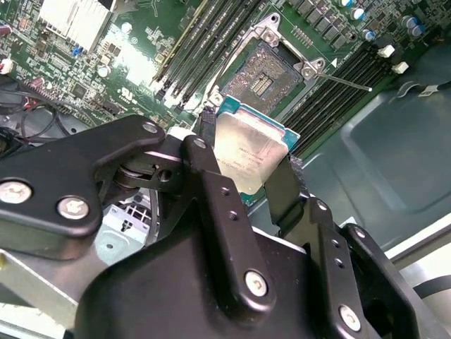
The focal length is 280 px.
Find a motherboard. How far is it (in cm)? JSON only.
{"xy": [160, 60], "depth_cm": 24.8}
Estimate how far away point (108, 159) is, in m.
0.082
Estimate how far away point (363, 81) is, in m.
0.252
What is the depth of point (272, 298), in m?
0.062
